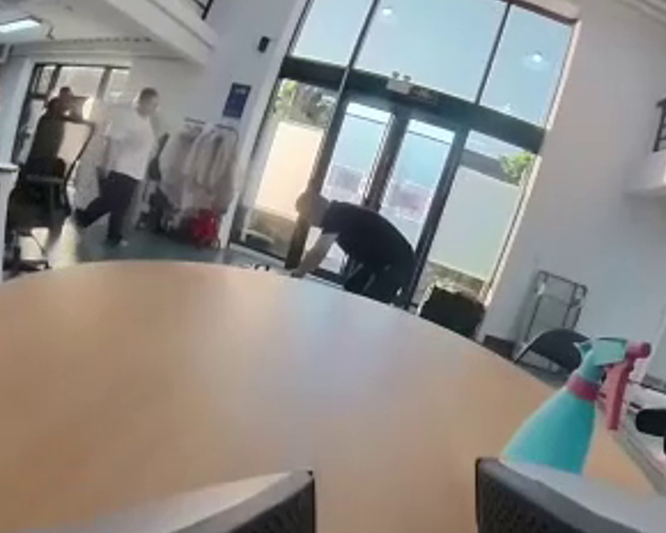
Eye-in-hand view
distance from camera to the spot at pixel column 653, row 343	3.083m
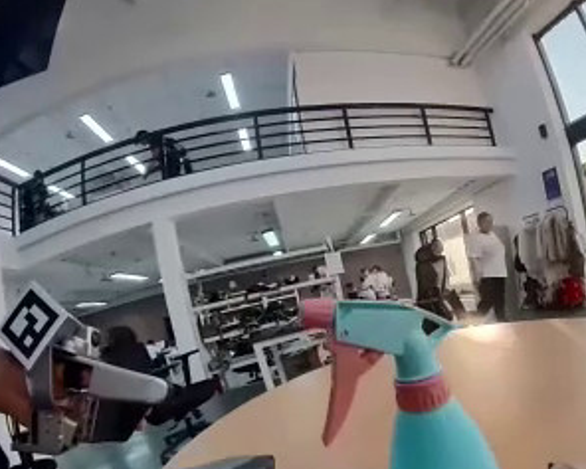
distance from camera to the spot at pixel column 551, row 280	2.983m
